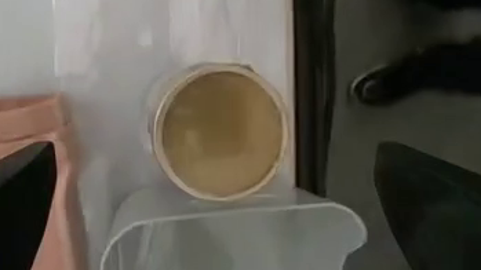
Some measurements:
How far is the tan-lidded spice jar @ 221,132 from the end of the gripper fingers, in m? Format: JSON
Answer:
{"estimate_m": 0.080}
